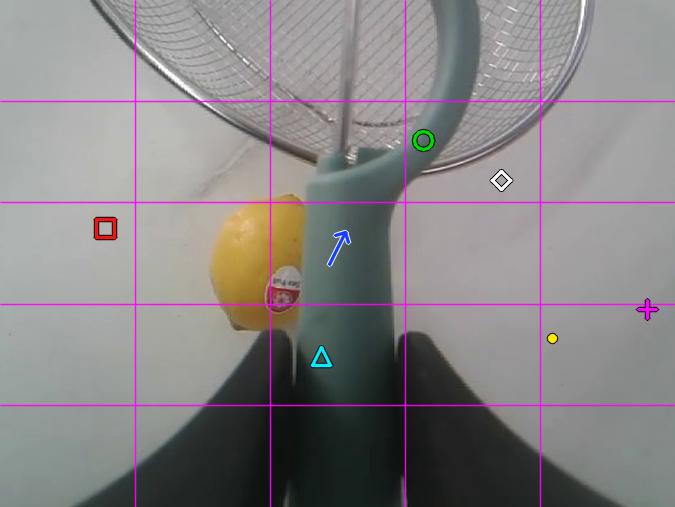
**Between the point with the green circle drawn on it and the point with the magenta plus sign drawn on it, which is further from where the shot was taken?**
point with the magenta plus sign drawn on it

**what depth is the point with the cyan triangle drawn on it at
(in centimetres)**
10.9

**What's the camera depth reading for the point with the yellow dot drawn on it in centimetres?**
31.8

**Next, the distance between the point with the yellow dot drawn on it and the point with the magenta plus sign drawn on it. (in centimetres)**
5.3

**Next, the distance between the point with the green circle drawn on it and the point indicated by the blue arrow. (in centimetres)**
2.7

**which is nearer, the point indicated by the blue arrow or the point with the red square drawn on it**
point indicated by the blue arrow

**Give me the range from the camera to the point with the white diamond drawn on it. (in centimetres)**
33.4

